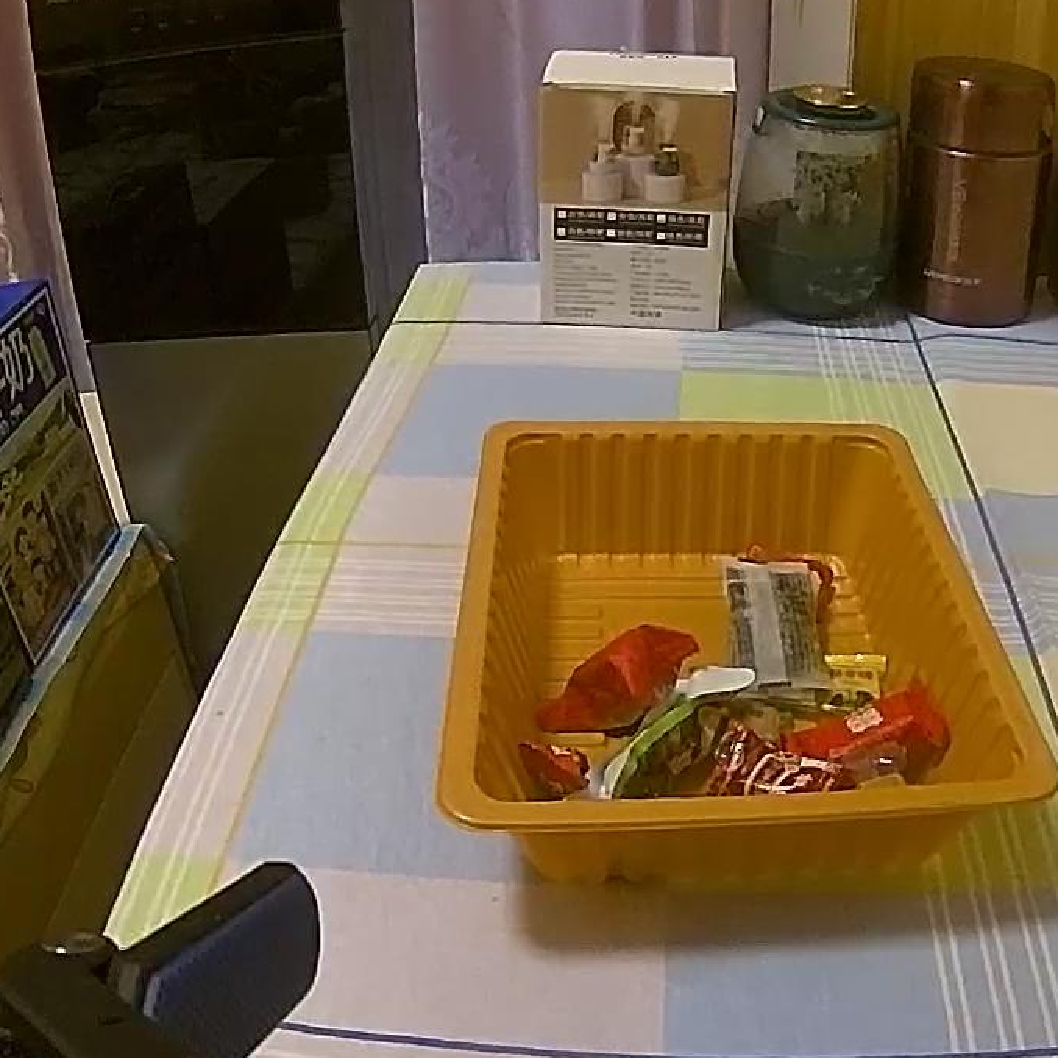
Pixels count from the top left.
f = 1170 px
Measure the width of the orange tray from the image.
0.213m.
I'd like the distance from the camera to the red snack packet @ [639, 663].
0.469m.
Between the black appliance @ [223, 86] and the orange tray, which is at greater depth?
The black appliance.
